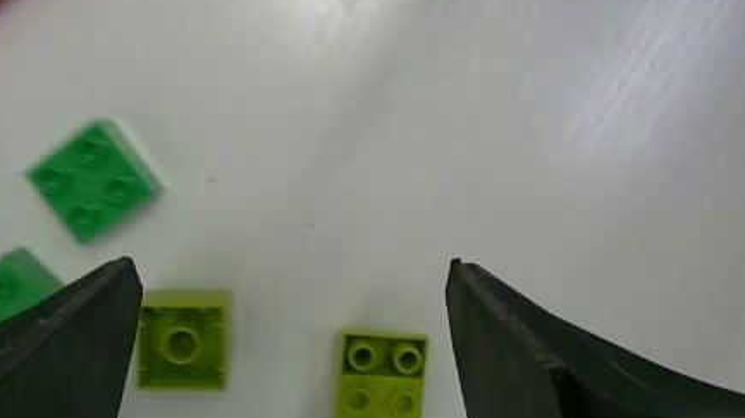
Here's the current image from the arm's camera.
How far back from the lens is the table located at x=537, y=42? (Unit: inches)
9.7 in.
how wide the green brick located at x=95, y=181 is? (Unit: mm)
34 mm.
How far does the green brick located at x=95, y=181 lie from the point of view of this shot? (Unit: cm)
23.0 cm.
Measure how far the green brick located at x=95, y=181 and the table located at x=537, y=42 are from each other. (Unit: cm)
16.5 cm.
